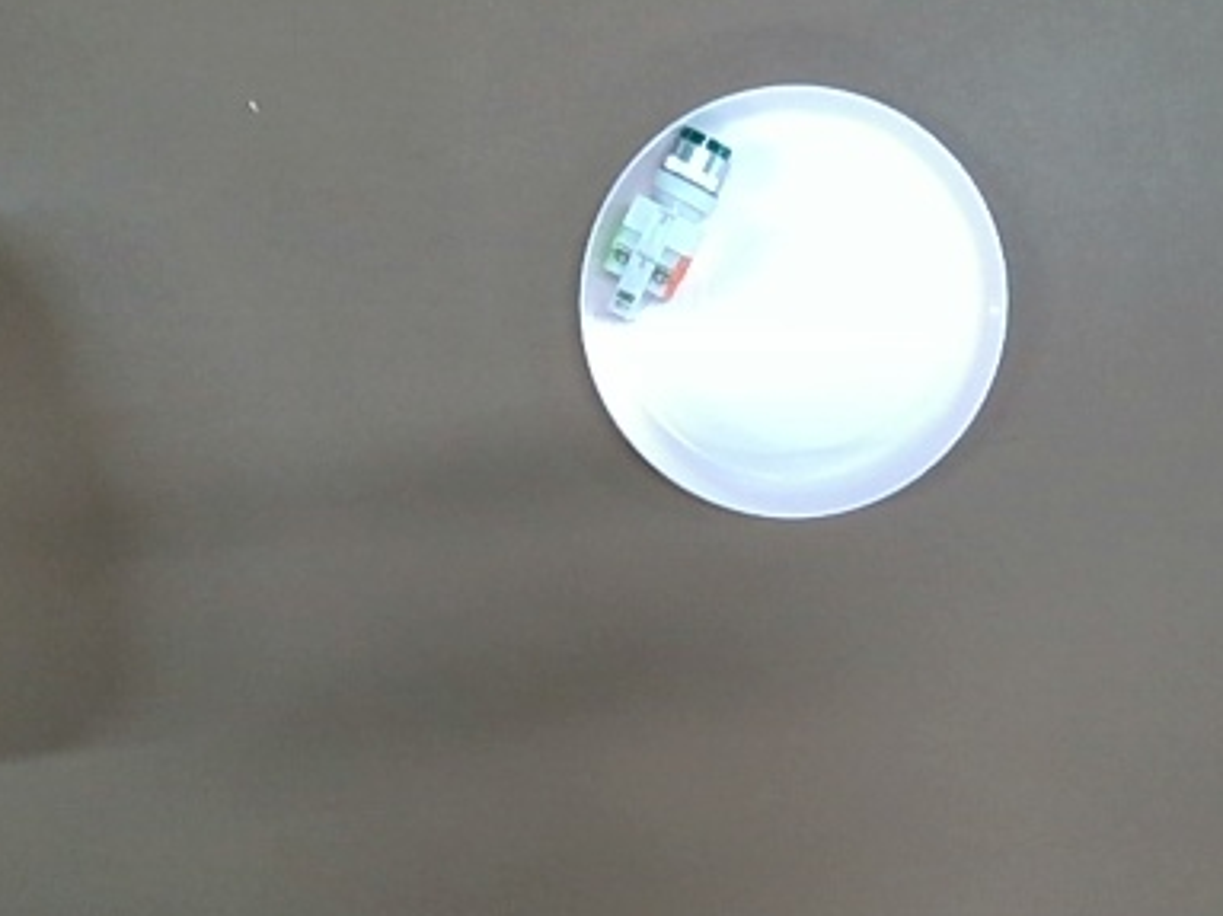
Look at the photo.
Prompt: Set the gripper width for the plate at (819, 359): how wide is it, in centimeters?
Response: Roughly 18.6 cm.

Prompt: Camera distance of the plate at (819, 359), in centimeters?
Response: Estimated at 55.3 cm.

